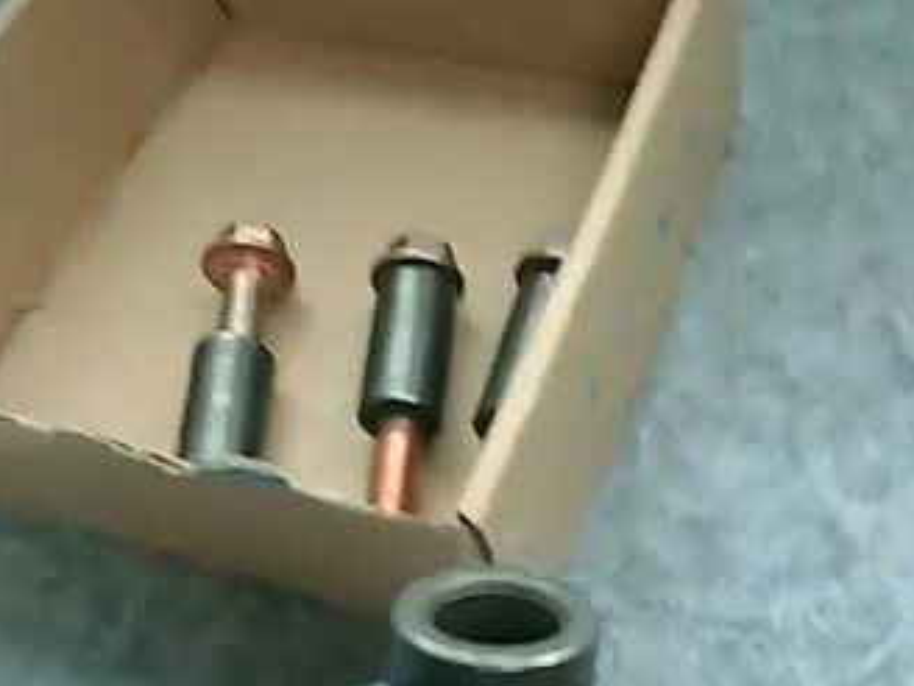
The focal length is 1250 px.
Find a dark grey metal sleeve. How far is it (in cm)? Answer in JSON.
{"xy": [229, 363], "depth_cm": 26.4}
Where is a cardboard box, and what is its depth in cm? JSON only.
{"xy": [346, 62], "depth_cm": 33.2}
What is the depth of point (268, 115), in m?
0.33
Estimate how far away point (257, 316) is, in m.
0.28
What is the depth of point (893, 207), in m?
0.28
